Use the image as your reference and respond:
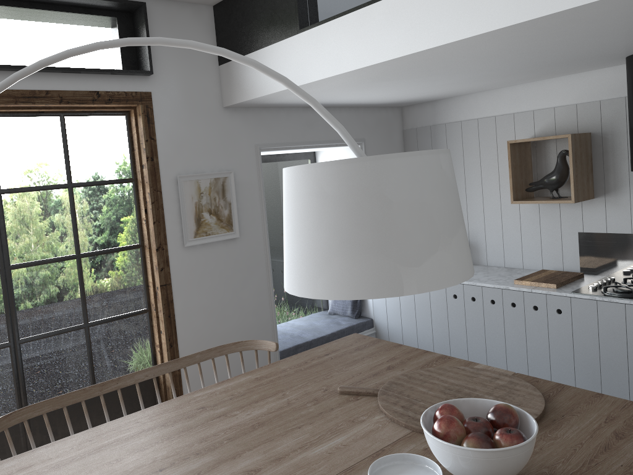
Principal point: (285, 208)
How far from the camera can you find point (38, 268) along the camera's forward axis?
3.20 m

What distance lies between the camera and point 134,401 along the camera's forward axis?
11.7 ft

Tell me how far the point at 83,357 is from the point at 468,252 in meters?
2.82

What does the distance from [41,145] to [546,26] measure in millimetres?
2706

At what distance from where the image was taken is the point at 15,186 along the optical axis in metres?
3.12

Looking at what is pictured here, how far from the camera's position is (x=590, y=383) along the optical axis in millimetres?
3353

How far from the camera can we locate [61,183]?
3280mm

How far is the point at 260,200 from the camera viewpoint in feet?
13.1

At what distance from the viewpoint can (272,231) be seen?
4810mm

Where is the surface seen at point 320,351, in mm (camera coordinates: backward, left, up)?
(-2755, -181, -723)

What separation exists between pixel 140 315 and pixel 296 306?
1757 mm

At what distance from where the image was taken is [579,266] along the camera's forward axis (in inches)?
153

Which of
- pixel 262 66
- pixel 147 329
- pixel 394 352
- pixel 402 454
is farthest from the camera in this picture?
pixel 147 329

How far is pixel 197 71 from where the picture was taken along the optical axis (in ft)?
12.1

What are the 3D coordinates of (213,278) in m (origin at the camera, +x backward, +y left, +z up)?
(-3.76, 0.49, -0.48)

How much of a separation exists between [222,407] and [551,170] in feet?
9.86

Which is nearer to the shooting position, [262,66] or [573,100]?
[262,66]

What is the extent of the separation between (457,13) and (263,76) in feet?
4.59

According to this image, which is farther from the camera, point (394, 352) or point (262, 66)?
point (394, 352)

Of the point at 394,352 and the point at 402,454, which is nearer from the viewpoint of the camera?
the point at 402,454

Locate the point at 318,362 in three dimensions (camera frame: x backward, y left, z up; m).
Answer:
(-2.60, -0.16, -0.74)

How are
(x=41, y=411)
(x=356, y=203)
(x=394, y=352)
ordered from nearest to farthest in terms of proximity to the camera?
(x=356, y=203) → (x=41, y=411) → (x=394, y=352)

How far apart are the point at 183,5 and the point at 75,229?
1.61 metres
